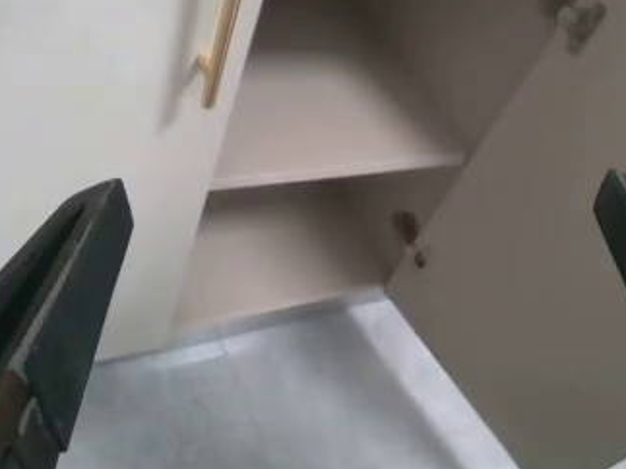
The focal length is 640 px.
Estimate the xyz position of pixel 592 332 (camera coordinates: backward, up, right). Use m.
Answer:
(-0.756, -0.118, 0.339)

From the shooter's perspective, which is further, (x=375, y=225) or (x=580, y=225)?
(x=375, y=225)

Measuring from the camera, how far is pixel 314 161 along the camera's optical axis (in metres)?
0.744

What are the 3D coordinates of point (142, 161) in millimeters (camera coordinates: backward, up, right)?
(-565, 66, -152)

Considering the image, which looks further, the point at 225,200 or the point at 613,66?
the point at 225,200

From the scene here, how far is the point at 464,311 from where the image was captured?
0.910 meters

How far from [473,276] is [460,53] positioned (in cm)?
30.6

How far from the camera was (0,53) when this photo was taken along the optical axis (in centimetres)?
41.4

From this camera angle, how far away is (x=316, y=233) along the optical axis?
41.32 inches

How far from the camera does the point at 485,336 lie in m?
0.891

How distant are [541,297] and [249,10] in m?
0.531

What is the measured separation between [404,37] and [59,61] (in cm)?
60.8

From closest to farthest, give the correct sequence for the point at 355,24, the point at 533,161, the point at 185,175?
the point at 185,175 → the point at 533,161 → the point at 355,24

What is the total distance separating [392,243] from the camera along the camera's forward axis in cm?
100.9

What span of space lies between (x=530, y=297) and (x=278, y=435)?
422 millimetres

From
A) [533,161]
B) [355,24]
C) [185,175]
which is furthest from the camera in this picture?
[355,24]

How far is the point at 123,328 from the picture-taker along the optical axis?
0.777 metres

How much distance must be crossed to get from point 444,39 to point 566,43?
0.206m

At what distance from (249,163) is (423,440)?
0.574 metres

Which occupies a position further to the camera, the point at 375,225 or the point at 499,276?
the point at 375,225

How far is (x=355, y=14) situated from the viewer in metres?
1.016

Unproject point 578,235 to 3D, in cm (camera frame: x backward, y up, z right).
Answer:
(-73.5, -0.1, 31.4)

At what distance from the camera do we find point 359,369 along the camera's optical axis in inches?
41.86
